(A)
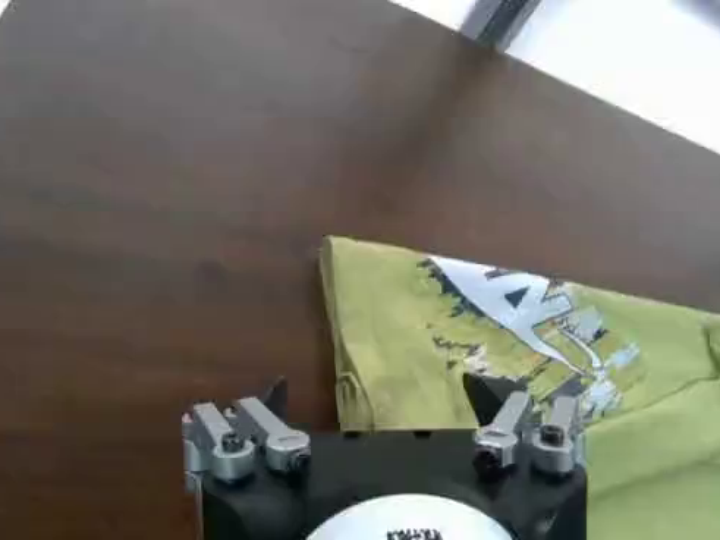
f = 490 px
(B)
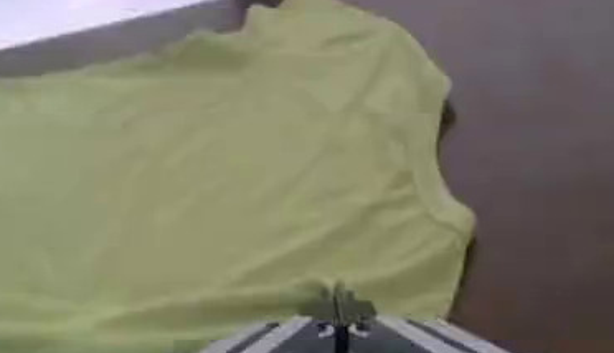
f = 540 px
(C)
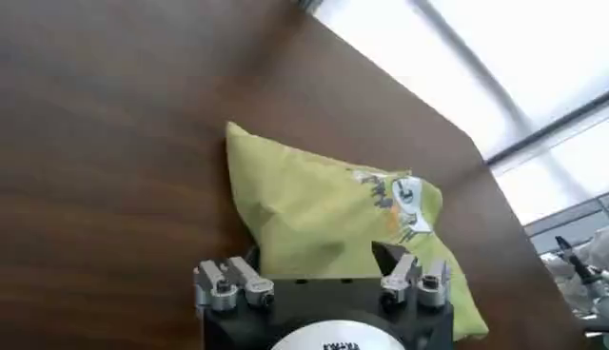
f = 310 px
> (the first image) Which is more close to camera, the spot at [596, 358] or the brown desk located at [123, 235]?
The brown desk located at [123, 235].
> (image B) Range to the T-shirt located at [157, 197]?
440 mm.
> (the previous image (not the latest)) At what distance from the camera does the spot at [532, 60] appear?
463 mm.
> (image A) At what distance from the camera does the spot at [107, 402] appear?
204 mm.
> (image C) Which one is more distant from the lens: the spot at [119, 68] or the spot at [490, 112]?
The spot at [490, 112].
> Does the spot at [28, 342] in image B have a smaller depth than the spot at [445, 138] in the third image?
Yep.
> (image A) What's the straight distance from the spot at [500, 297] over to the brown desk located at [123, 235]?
237 mm.
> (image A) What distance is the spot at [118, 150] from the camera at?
280 mm.
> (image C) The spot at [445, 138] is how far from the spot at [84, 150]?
648 mm.
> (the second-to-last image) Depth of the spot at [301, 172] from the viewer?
408 mm.
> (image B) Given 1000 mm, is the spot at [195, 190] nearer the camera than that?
Yep.
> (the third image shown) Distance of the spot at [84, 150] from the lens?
193 mm.
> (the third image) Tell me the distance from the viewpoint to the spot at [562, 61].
991 mm.
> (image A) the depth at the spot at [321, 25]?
460 mm.
